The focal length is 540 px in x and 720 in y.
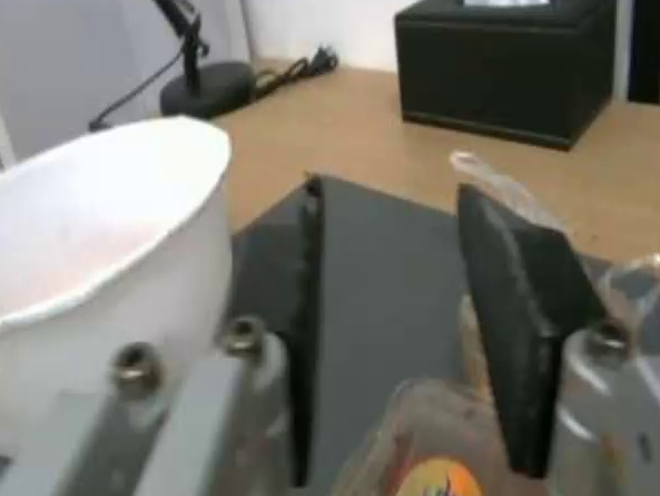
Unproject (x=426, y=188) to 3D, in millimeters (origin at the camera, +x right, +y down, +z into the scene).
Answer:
(92, -43, 507)

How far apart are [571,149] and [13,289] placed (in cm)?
49.7

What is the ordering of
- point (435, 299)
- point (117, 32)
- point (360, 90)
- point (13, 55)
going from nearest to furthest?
point (435, 299) < point (360, 90) < point (13, 55) < point (117, 32)

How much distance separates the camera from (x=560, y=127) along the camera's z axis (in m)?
0.506

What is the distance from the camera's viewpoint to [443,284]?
396 millimetres

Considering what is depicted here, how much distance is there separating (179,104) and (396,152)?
0.365 metres

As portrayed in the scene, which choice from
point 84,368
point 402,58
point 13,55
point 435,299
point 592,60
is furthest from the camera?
point 13,55

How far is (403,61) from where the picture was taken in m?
0.605

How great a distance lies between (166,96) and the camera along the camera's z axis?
81.1 cm

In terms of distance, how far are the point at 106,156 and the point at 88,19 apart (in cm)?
73.6

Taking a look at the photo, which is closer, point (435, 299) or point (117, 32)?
point (435, 299)

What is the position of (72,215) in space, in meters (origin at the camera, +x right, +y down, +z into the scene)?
(-0.220, -0.021, 0.471)

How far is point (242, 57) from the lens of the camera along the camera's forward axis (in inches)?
38.28

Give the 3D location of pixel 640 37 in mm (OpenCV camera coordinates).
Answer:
(395, -201, 661)

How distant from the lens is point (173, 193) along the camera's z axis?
474 mm

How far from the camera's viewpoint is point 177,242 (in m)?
0.319

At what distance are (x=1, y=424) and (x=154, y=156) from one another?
0.204 m

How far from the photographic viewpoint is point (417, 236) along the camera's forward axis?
44.9 centimetres

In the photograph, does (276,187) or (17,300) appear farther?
(276,187)

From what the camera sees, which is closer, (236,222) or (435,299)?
(435,299)

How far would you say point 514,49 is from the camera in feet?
1.681

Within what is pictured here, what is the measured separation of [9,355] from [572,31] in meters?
0.467

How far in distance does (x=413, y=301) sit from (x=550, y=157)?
213 millimetres
